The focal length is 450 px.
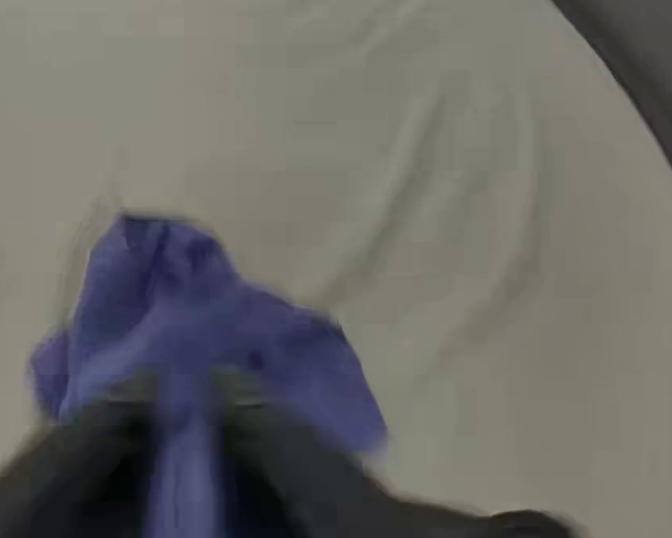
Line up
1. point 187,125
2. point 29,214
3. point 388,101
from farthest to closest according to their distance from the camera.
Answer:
1. point 388,101
2. point 187,125
3. point 29,214

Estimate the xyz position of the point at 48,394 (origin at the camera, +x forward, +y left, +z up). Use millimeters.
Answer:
(212, 151, -78)

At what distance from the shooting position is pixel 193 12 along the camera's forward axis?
16.43 inches

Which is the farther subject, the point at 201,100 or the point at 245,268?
the point at 201,100

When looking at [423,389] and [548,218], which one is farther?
[548,218]

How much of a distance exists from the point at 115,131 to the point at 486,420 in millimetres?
340

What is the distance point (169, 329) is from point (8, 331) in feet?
0.37

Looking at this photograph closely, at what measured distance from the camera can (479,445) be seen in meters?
0.27

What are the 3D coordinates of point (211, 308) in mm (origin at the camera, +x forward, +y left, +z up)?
(231, 64, -21)

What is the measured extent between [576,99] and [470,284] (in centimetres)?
33.6

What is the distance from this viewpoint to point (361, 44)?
448 millimetres

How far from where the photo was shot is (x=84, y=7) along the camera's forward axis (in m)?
0.39

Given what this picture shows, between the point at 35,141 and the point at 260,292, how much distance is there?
21.8cm

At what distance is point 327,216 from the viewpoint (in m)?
0.32

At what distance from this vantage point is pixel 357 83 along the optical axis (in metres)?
0.41

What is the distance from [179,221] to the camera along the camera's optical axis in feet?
0.92

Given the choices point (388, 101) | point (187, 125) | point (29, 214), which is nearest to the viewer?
point (29, 214)

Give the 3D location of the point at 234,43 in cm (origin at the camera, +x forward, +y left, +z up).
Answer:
(40.2, 9.3, 22.3)

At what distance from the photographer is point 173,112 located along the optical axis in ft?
1.11

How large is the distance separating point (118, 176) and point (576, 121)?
19.14 inches

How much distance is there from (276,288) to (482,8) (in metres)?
0.53

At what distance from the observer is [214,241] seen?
0.28 meters
